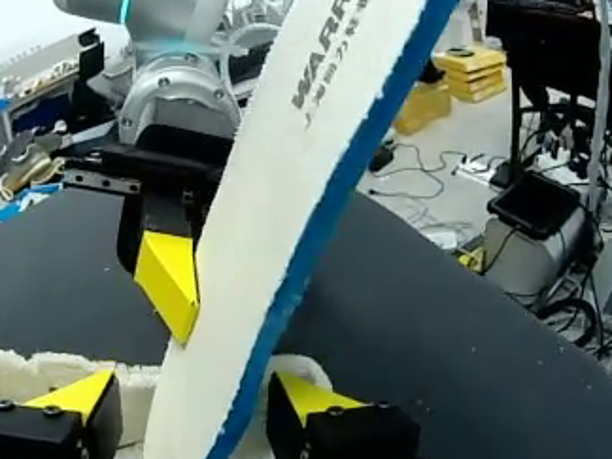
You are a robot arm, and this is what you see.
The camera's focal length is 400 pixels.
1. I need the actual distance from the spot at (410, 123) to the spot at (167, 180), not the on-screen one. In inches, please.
84.7
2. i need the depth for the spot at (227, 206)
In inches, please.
4.9
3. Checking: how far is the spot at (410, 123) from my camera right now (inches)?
85.0
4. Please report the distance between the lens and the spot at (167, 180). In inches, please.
7.7
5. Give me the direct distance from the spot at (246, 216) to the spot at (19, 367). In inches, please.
4.4
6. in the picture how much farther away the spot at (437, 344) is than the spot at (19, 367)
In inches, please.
4.4
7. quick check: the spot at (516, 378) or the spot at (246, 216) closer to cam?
spot at (246, 216)
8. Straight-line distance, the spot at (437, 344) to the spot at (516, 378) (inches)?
2.2
